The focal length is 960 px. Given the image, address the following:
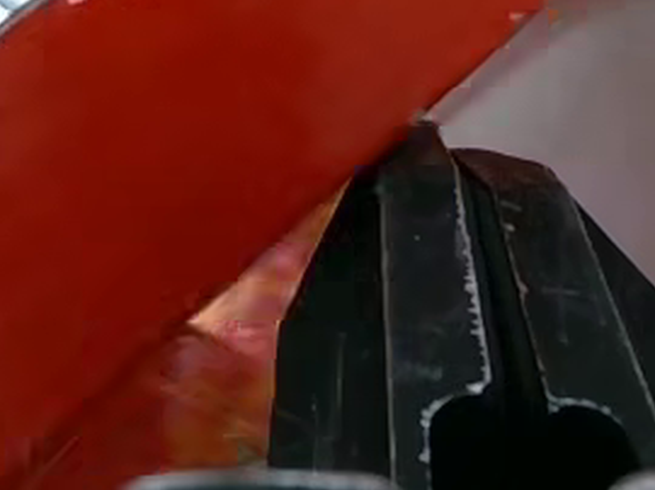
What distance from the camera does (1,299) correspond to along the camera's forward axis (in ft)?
0.251

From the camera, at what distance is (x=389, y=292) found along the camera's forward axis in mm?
67

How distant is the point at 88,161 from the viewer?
0.245 ft

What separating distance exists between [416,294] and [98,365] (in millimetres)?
30

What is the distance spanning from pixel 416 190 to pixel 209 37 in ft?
0.066

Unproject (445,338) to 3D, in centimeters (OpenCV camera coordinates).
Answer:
(0.8, 0.6, 6.4)

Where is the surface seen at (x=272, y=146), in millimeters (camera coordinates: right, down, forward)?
(-4, -8, 78)

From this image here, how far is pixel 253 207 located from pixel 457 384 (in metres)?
0.026

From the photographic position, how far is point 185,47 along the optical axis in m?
0.073

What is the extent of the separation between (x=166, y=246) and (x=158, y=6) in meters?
0.019

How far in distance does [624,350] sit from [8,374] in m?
0.048

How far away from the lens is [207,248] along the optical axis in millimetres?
80

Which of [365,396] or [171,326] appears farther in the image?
[171,326]

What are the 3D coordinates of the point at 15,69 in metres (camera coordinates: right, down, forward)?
(-0.024, -0.013, 0.073)

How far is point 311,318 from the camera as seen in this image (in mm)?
69

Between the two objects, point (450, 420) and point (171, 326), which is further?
point (171, 326)

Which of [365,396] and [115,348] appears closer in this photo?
[365,396]

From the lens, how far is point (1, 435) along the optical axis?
0.081m

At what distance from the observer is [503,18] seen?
0.079m

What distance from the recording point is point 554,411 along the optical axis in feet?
0.206
